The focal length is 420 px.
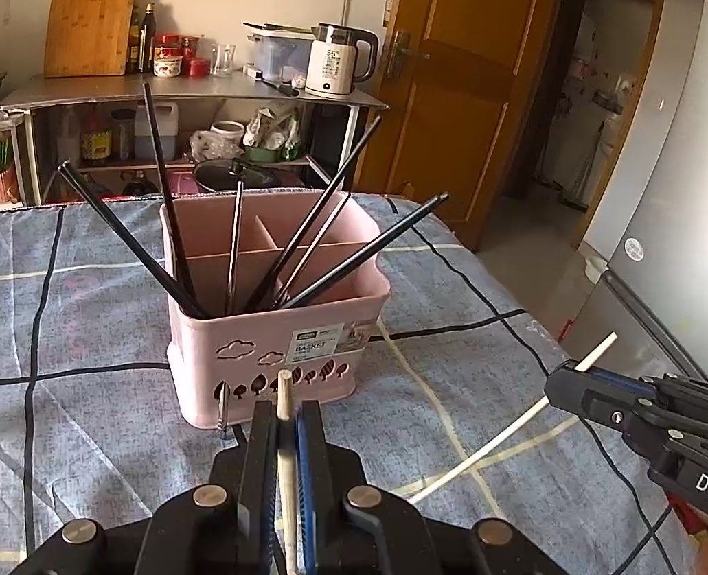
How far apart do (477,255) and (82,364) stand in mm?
2147

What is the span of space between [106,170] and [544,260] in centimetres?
240.5

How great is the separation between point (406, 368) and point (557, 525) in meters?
0.21

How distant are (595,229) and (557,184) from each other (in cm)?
98.4

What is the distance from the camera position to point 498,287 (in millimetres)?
549

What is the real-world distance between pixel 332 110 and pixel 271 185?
1.348 ft

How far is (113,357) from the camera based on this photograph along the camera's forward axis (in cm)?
31.0

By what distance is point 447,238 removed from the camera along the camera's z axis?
0.64 m

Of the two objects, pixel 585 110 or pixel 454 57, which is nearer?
pixel 454 57

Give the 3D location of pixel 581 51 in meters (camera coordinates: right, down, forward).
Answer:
(1.985, -1.955, 2.755)

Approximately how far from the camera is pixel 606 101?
312.8 centimetres

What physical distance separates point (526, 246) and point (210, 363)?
260.7cm

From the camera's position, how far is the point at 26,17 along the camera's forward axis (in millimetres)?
911

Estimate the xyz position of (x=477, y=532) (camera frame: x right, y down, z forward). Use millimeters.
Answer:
(26, 46, 70)

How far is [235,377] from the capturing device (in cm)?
27.6

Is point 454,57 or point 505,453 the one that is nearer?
point 505,453

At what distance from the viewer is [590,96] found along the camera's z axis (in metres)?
3.07

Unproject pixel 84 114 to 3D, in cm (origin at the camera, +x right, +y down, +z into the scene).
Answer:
(-90.5, -62.1, 115.4)

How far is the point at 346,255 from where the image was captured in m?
0.32

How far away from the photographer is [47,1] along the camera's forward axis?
3.023ft

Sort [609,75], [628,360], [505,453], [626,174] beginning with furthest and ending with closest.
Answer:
[609,75] → [626,174] → [628,360] → [505,453]

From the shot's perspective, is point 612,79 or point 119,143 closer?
point 119,143

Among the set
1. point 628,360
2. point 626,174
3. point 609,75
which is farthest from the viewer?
point 609,75
